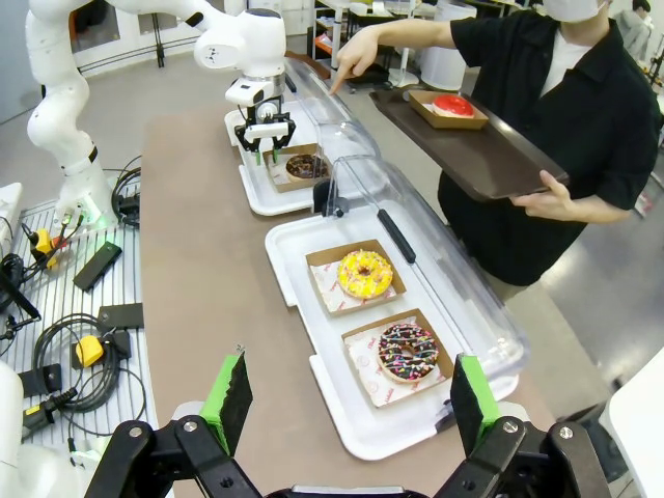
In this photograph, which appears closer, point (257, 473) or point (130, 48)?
point (257, 473)

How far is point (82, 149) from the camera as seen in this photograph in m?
0.791

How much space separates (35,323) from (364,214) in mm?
844

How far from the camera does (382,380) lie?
0.545m

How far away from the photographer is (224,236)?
729 mm

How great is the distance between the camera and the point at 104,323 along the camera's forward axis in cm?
72.2

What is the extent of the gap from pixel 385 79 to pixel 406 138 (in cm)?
88.5

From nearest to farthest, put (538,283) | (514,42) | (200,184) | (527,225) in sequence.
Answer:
(514,42) < (527,225) < (200,184) < (538,283)

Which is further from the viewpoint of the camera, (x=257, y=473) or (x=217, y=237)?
(x=217, y=237)

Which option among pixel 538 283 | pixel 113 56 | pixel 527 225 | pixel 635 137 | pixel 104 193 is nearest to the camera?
pixel 635 137

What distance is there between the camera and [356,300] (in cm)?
63.3

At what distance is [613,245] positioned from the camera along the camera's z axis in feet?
6.950

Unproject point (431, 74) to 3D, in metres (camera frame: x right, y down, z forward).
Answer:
(0.906, -1.680, 3.113)

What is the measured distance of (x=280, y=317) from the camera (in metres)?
0.618

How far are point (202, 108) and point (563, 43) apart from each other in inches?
39.49

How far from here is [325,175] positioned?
82.9 centimetres

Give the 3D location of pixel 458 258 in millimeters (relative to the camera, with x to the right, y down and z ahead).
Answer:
(235, 5, 681)

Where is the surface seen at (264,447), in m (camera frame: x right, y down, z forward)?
(-0.098, 0.272, 0.480)

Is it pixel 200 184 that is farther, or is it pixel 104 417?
pixel 200 184

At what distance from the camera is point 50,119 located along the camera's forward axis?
63.4cm

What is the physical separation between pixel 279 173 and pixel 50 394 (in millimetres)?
722

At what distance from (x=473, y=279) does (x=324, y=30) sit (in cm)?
349.0

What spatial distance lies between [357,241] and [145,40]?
14.003 ft
